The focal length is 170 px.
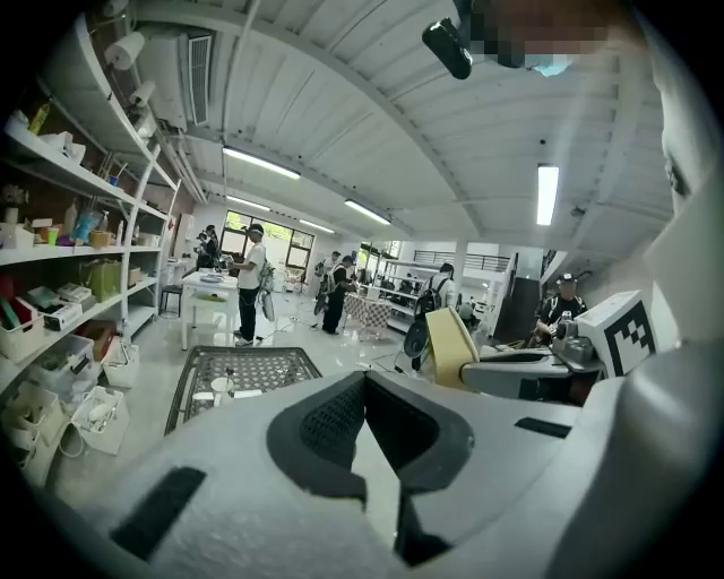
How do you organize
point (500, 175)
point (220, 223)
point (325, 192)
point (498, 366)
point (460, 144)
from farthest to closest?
point (220, 223), point (325, 192), point (500, 175), point (460, 144), point (498, 366)

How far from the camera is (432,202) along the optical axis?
2.897m

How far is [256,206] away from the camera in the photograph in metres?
4.062

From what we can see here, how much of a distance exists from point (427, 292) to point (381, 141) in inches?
79.17

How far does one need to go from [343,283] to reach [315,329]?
43.37 inches

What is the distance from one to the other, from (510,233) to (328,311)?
4.129 meters

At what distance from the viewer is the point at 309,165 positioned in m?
2.552

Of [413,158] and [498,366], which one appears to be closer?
[498,366]

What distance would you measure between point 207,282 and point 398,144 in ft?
9.058

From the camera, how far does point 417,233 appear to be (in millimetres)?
4548

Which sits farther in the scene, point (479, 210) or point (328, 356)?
point (479, 210)

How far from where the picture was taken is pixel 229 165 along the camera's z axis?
2554 millimetres

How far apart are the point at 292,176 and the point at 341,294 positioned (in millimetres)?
2138

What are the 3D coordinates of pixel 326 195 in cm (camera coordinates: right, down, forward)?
(-81.0, -214.1, 361.0)

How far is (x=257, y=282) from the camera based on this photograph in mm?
1918

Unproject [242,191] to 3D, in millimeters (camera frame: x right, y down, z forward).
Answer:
(-2980, -2418, 3441)

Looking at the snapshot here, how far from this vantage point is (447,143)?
1486 mm

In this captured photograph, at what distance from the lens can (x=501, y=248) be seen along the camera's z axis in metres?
6.415

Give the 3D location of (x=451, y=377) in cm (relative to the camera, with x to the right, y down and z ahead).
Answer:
(9.7, 9.6, 15.9)

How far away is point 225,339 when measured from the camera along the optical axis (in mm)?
1872

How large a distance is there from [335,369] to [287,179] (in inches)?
146.64

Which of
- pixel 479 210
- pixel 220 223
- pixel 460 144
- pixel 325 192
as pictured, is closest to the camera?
pixel 460 144

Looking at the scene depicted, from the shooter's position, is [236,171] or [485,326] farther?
[485,326]
